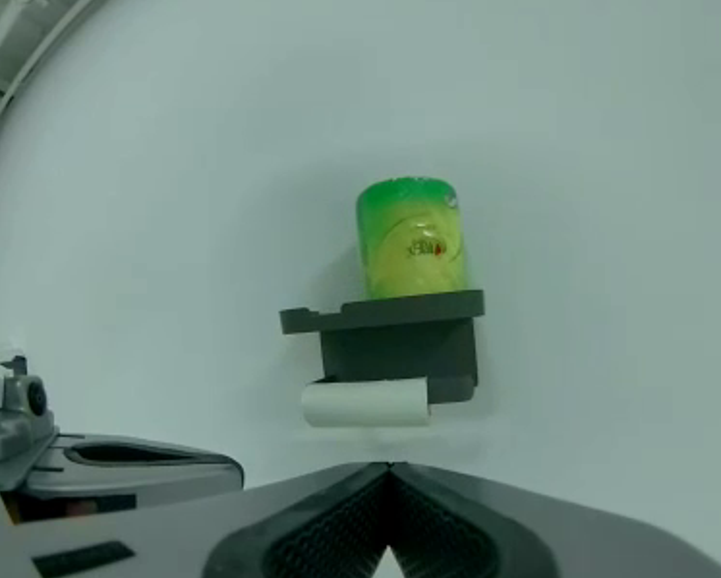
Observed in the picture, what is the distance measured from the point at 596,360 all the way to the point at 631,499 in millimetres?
197

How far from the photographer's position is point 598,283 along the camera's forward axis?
25.1cm

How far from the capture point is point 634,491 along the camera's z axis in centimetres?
21.1

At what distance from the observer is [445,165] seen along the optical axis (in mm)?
302

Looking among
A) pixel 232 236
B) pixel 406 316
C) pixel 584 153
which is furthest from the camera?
pixel 232 236

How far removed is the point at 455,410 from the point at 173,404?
0.404m

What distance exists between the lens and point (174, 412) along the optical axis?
1.261 feet

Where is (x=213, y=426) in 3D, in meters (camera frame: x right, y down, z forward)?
(-0.210, 0.187, 0.364)

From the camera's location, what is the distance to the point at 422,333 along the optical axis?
0.297 meters

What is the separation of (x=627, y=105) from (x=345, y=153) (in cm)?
35.7

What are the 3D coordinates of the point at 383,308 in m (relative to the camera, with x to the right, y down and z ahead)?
(0.017, 0.014, 0.217)

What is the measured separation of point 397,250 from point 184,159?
15.31 inches

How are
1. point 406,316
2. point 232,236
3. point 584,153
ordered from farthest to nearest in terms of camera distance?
point 232,236 → point 584,153 → point 406,316

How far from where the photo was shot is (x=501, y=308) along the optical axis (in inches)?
10.93

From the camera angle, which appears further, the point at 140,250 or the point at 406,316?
the point at 140,250

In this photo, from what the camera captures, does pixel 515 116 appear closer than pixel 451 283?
No

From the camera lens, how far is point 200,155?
39.7 cm

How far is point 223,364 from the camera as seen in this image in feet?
1.192

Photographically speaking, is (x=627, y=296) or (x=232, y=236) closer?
(x=627, y=296)

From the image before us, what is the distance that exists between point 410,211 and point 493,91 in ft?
0.722

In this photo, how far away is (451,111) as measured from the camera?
0.998 ft

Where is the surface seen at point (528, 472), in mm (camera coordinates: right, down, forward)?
(185, 202, 254)

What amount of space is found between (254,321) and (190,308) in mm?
110
